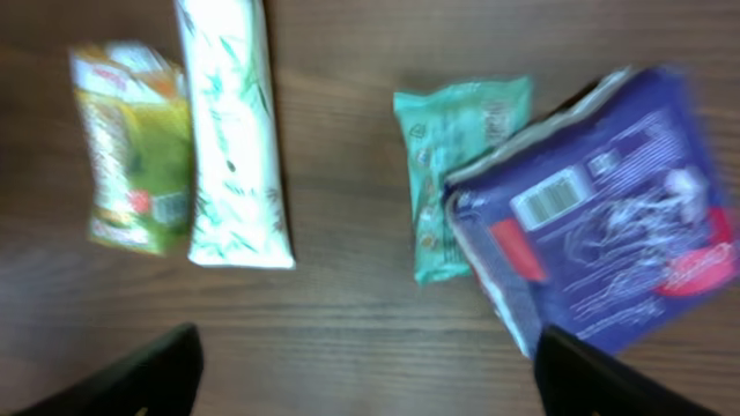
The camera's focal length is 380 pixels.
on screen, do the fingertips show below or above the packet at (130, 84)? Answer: below
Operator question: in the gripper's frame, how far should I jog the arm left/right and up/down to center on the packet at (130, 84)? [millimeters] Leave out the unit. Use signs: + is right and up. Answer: [-148, +44]
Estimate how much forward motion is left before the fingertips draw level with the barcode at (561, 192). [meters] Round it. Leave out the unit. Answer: 0.09
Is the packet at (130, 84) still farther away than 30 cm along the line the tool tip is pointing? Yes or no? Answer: no
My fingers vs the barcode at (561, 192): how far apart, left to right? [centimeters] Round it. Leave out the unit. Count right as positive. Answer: +9
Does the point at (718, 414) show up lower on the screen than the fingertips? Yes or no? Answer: yes
